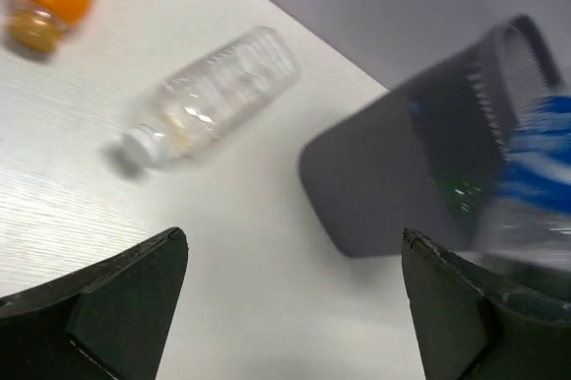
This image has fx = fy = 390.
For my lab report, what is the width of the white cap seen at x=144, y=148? I'd estimate 4.1 cm.
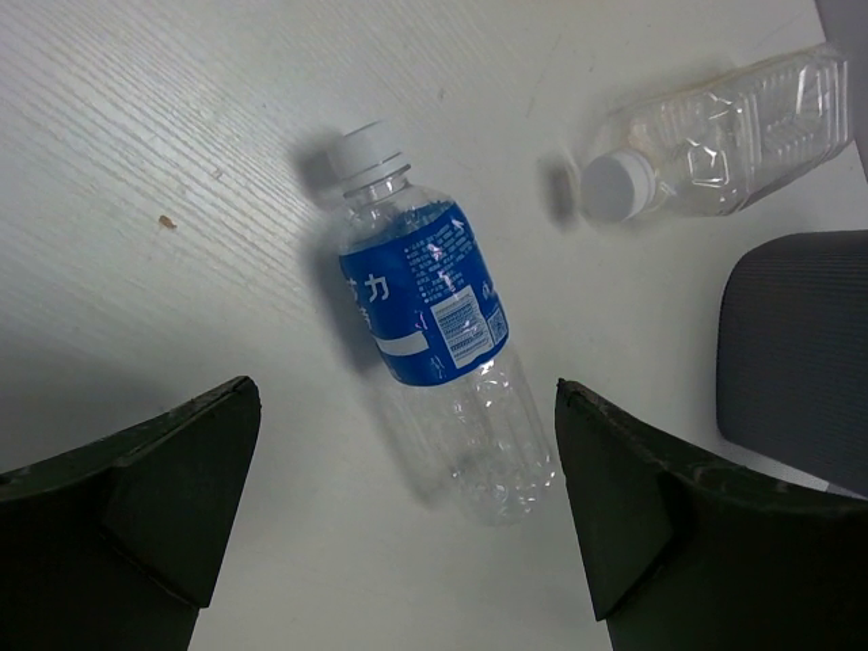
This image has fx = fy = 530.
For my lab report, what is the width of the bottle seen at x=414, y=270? I'd estimate 5.9 cm.
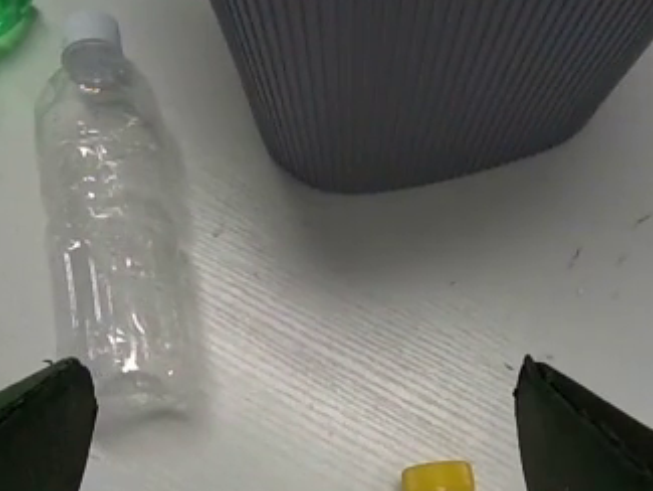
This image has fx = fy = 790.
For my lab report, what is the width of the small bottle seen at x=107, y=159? I'd estimate 7.0 cm.
